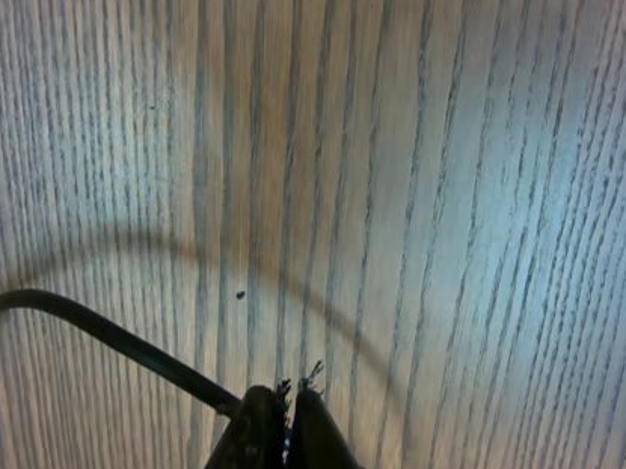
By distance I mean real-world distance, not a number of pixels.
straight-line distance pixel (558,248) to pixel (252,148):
4.1in
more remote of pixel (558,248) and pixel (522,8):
pixel (558,248)
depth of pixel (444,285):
6.4in
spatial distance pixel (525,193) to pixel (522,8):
2.1in
